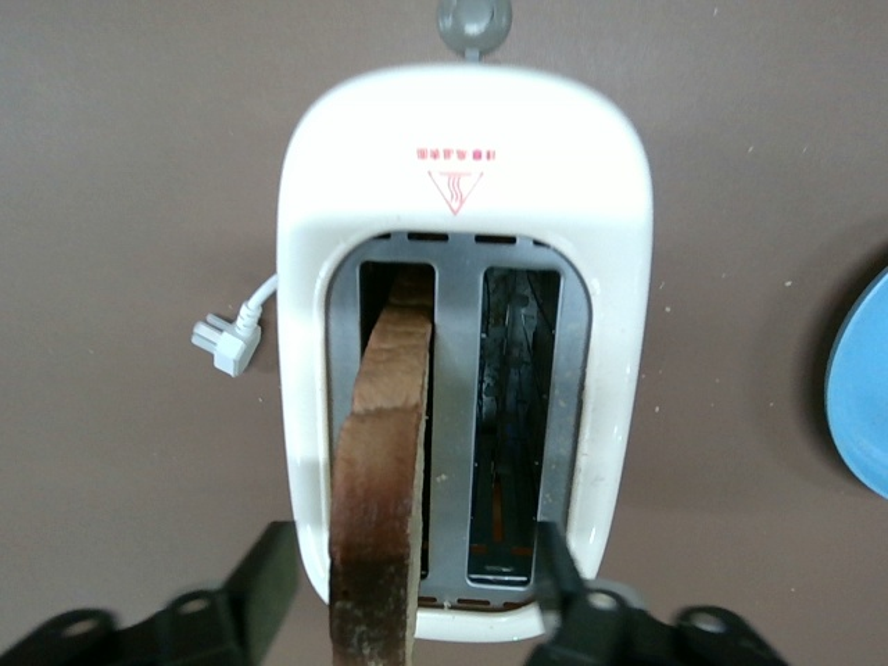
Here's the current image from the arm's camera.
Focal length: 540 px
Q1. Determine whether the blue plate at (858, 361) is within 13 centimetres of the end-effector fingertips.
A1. No

